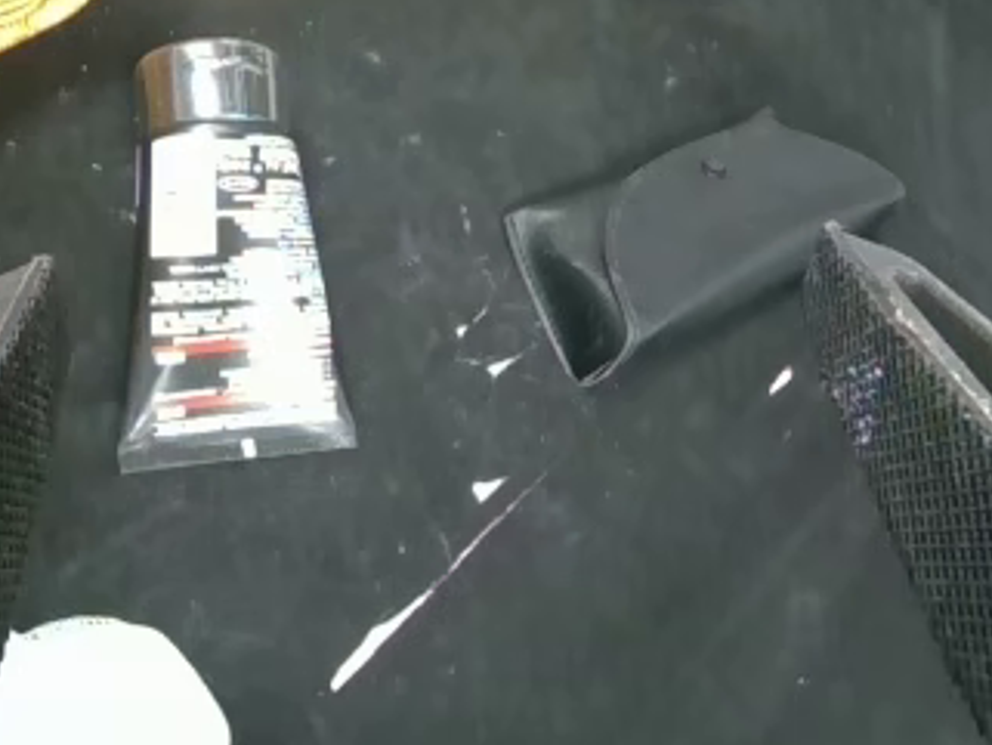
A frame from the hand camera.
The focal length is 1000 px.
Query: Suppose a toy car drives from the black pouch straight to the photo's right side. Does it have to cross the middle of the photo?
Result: no
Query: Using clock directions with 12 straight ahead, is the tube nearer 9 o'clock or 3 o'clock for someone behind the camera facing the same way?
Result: 9 o'clock
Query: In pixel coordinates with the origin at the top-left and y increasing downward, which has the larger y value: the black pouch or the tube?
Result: the tube
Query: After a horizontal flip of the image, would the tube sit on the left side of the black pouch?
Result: no
